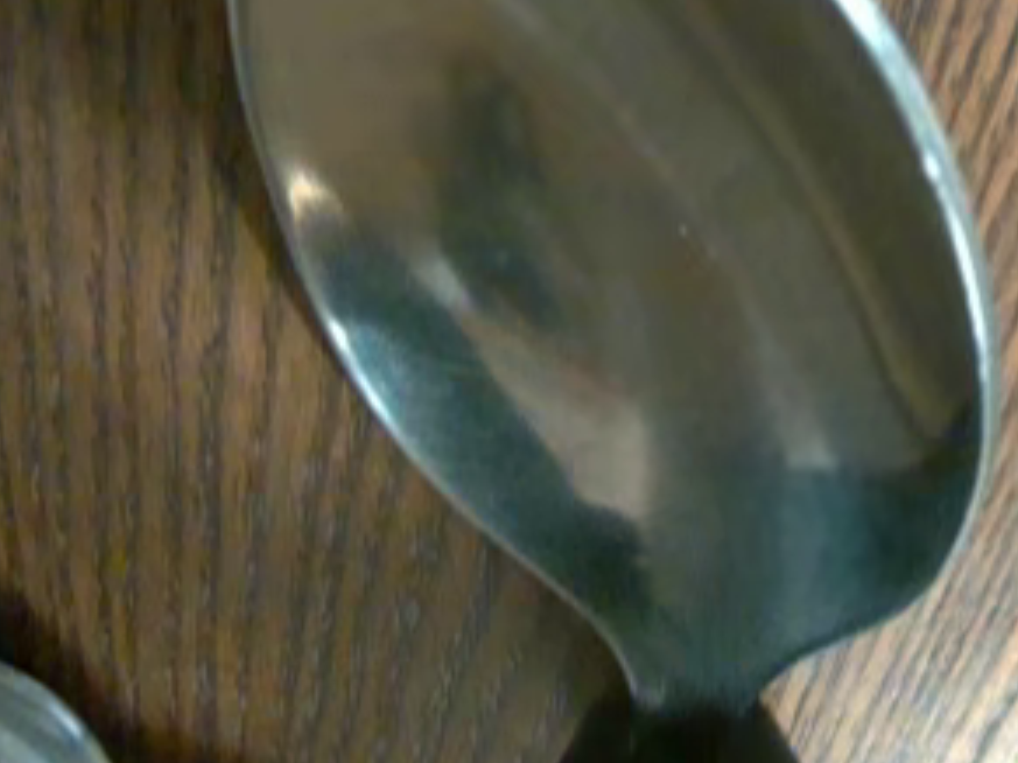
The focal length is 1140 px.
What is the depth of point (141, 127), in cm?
7.1
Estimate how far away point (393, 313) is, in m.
0.07
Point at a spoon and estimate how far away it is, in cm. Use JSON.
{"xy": [620, 197], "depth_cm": 6.8}
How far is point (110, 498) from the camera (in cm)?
8.8
